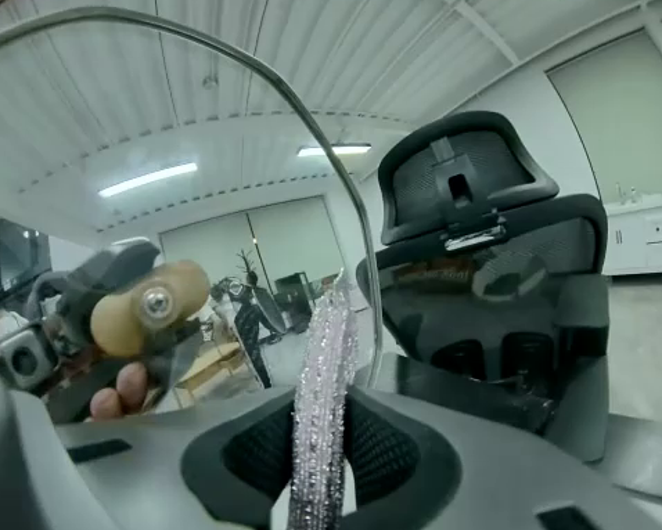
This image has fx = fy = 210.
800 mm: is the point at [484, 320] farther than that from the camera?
No.
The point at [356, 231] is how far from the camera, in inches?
182.0 in.
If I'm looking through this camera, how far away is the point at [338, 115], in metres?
2.531 m.
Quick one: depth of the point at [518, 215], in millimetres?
249 mm.
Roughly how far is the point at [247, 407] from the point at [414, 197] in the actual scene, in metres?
0.405 m.
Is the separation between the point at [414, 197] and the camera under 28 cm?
No.
